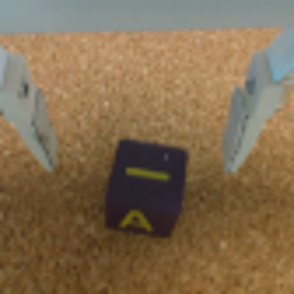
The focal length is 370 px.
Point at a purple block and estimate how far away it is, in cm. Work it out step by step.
Position in the image: (145, 187)
Opposite edges: (109, 182), (185, 194)
Apparent span = sqrt((185 - 109)^2 + (194 - 182)^2) = 77 px
Physical span: about 3.5 cm
Depth = focal length * physical span / apparent span = 370 * 3.5 / 77 = 16.8 cm
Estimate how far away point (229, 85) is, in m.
0.256
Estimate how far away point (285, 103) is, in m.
0.251
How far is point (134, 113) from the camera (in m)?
0.234
